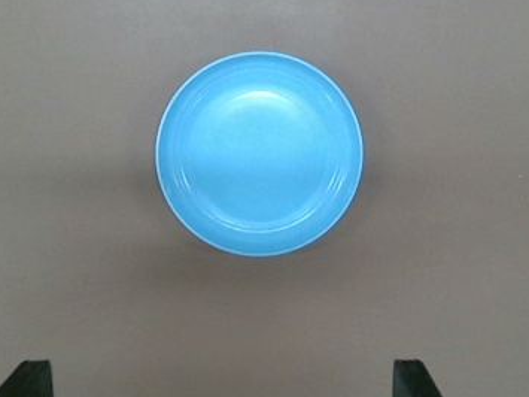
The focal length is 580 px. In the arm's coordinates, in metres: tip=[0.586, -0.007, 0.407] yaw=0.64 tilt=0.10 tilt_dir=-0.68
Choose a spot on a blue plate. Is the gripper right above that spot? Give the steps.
Blue plate: at (261, 136)
Spot straight below the gripper: (240, 141)
Gap right in the image ~ 0.021 m
Gap up in the image ~ 0.004 m
Image right, in the arm's axes = (cos(yaw), sin(yaw)) = (cos(0.64), sin(0.64)) = (0.802, 0.597)
Image up, in the arm's axes = (-sin(yaw), cos(yaw)) = (-0.597, 0.802)
Move = gap right * image right + gap up * image up = 0.021 * (0.802, 0.597) + 0.004 * (-0.597, 0.802) = (0.014, 0.016) m
Goal = tip + move = (0.586, -0.007) + (0.014, 0.016) = (0.600, 0.009) m
Length of the move = sqrt(0.014**2 + 0.016**2) = 0.021 m
Lined up (within 0.02 m)? 0.021 >= 0.02, so no
